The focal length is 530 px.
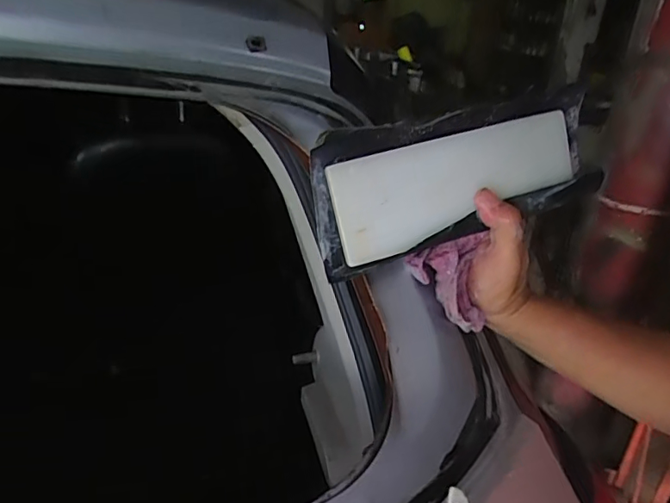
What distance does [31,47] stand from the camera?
36.8 centimetres

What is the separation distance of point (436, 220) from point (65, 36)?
0.30 m

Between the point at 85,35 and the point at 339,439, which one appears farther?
the point at 339,439

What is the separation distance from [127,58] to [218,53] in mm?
70

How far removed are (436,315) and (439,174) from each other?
0.391 feet

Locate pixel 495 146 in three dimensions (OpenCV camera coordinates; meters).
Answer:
(0.125, -0.082, 0.416)

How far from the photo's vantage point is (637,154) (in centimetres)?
158.2

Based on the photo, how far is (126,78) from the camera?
38.9 centimetres

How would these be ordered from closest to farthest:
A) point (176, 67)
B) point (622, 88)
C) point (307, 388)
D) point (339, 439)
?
1. point (176, 67)
2. point (339, 439)
3. point (307, 388)
4. point (622, 88)

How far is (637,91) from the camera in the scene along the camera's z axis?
1595mm

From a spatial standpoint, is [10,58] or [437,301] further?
[437,301]

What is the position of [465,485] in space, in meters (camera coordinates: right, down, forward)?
(0.097, 0.173, 0.395)

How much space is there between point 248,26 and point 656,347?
421 millimetres

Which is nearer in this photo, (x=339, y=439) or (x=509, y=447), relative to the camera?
(x=509, y=447)

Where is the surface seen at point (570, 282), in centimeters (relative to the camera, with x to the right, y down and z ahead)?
(79.6, 10.3, 180.1)

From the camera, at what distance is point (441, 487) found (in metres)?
0.38

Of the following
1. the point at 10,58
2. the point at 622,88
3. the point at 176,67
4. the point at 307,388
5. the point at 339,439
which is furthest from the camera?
the point at 622,88

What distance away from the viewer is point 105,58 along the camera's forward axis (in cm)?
38.8

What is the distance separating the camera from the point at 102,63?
15.26 inches

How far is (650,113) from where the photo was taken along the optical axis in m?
1.57

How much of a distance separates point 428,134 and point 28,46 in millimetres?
290

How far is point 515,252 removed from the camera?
1.343 feet

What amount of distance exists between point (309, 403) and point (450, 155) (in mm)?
319
